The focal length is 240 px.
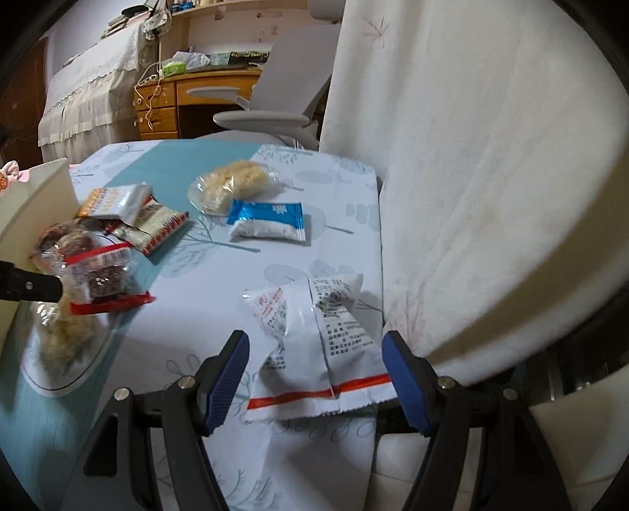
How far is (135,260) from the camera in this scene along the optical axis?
194 millimetres

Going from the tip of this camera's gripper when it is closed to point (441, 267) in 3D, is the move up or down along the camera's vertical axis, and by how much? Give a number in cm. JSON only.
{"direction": "up", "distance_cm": 3.8}

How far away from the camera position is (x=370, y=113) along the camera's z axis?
0.329 m

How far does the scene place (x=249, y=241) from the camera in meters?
0.233

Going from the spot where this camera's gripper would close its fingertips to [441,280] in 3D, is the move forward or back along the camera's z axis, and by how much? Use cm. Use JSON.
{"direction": "back", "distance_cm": 3.5}

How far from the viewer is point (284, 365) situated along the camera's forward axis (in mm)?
119

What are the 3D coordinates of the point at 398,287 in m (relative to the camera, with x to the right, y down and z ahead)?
(0.062, 0.013, 0.174)

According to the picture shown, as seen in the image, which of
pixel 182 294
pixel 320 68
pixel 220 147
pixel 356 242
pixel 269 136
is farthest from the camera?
pixel 269 136

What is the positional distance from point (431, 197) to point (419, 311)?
0.067m

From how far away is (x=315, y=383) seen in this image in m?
0.120

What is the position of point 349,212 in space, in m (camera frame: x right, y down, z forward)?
(0.041, -0.071, 0.288)

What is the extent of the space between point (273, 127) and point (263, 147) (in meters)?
0.155

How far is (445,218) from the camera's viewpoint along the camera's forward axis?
102 millimetres

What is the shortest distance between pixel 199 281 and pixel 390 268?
17.0 cm

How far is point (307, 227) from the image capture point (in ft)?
0.850

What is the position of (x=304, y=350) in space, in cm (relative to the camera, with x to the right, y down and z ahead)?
(-0.6, 4.1, 11.8)

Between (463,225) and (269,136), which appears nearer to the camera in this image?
(463,225)

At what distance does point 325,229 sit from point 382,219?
73 millimetres

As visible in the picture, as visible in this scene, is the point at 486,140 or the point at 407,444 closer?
the point at 486,140

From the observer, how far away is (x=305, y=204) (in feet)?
0.936

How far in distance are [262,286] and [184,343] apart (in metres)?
0.082

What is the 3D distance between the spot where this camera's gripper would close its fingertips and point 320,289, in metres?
0.026

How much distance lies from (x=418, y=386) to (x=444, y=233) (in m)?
0.067

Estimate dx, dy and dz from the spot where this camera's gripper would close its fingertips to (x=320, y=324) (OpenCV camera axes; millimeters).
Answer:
(1, -8, -6)

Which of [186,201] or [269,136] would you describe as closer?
[186,201]

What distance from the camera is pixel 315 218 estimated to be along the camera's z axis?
27.1 cm

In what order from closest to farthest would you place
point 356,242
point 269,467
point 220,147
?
1. point 269,467
2. point 356,242
3. point 220,147
